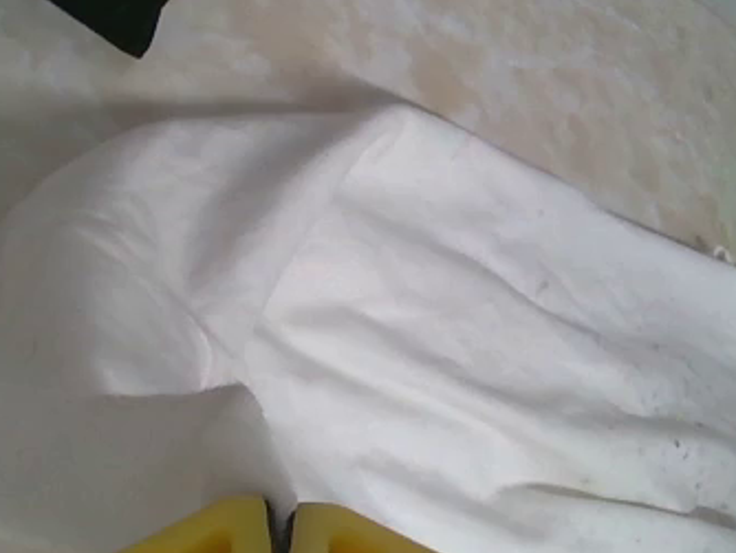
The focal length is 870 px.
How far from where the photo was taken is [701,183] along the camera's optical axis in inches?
23.80

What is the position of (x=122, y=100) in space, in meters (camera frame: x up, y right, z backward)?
(0.072, -0.100, -0.342)

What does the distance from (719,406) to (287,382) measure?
0.927ft

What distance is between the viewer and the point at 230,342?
310 millimetres

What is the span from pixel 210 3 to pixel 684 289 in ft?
1.020

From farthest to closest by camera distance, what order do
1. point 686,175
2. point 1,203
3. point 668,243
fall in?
point 686,175 → point 668,243 → point 1,203

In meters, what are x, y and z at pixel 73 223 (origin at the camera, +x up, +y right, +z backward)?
(0.018, -0.099, -0.284)

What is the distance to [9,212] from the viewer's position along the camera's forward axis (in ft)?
0.968

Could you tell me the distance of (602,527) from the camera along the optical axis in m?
0.415

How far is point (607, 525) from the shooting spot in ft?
1.366

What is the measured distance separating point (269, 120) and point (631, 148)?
0.293m

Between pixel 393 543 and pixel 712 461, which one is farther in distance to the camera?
pixel 712 461

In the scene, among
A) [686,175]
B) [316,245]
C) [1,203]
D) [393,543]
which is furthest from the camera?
[686,175]

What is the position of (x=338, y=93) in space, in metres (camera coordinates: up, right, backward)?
(0.089, -0.015, -0.418)

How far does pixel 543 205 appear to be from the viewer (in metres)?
0.453

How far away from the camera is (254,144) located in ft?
1.123

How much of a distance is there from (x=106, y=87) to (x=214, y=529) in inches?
11.36

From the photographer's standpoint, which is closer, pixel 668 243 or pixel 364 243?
pixel 364 243

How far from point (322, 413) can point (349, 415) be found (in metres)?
0.013

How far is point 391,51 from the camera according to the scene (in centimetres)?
45.0

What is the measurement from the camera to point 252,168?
335 mm

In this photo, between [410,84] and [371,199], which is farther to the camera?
[410,84]

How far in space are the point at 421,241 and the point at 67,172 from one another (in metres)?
0.163
